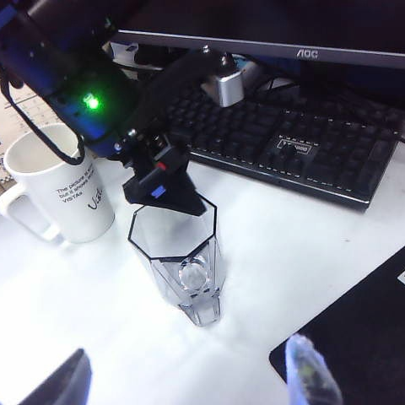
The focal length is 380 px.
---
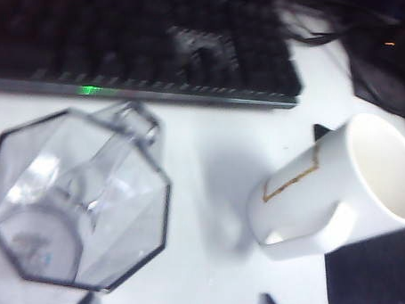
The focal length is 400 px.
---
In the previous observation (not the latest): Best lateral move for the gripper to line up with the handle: left.
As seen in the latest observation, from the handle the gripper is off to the left.
